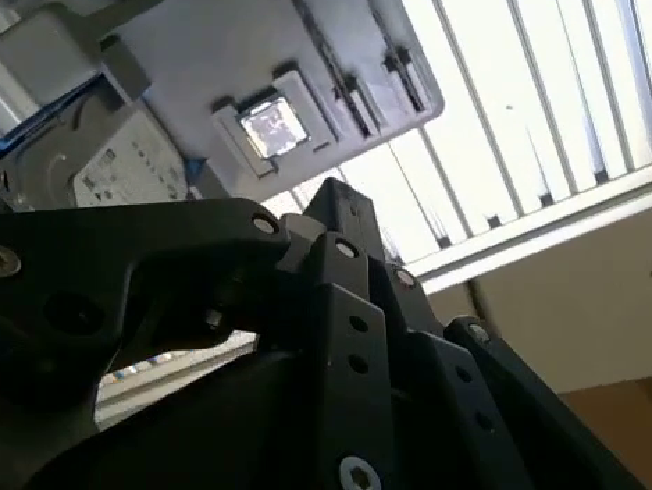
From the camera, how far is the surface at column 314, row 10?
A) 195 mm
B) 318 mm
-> B) 318 mm
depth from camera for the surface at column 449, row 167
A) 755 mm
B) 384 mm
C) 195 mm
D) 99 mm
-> B) 384 mm
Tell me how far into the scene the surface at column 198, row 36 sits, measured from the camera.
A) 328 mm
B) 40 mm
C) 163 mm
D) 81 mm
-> A) 328 mm
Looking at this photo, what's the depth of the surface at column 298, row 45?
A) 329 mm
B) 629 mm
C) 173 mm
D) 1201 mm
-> A) 329 mm
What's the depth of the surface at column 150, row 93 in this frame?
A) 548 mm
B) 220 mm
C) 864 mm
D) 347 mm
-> D) 347 mm
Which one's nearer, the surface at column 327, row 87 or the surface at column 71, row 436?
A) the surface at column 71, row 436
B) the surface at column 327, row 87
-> A) the surface at column 71, row 436
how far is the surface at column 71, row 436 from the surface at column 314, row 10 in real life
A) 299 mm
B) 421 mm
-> A) 299 mm
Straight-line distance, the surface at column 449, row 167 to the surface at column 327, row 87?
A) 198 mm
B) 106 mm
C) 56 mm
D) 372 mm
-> B) 106 mm
